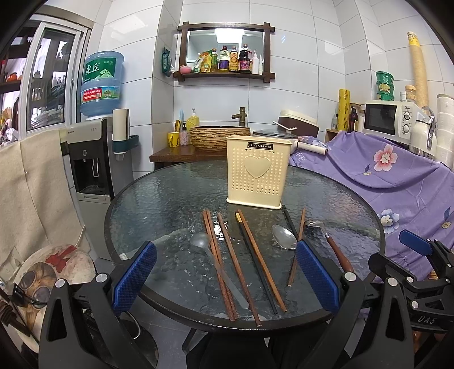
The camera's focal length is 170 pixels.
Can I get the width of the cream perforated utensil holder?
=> Close to 12.9 cm.
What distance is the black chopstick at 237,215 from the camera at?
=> Its depth is about 35.4 cm.
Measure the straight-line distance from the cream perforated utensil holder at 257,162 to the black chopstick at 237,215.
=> Best guess: 12.0 cm.
